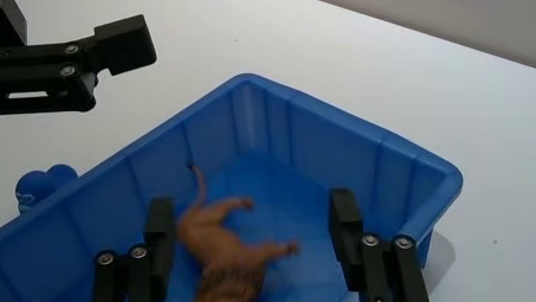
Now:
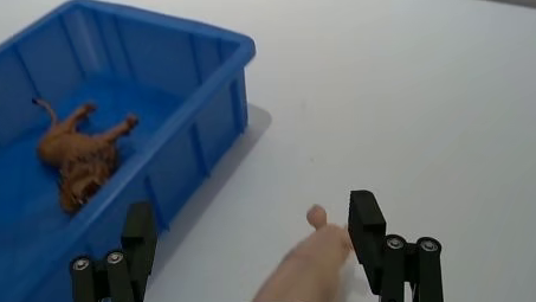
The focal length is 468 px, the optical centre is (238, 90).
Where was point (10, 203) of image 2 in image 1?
hidden
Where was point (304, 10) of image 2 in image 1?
[489, 108]
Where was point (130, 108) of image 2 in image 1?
[288, 202]
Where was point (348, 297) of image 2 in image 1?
out of view
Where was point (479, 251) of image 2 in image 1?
out of view
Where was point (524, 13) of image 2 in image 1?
out of view
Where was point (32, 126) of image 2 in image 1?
[183, 203]
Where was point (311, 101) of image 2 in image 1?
[506, 238]
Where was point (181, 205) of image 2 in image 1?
out of view
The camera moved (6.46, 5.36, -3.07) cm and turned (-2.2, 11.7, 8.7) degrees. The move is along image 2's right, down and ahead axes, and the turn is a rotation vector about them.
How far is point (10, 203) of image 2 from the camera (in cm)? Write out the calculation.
Match in image 1: hidden, so can't triangulate
Estimated depth ≈ 31.5 cm
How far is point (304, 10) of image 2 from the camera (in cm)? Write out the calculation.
Match in image 1: (489, 108)
Lens distortion: small
Corrected for the turn = (489, 108) rotated by (2.2, -11.7, -8.7) degrees = (376, 61)
Shift in x = 376 - 304 = 72 px
Pixels from centre = 376 - 238 = 138 px
Depth = (focal length · move right - pixels from centre · move ahead) / shift = (468 · 6.46 - 138 · (-3.07)) / 72 = (3023.28 - (-423.66)) / 72 = 3446.94 / 72 = 47.9 cm
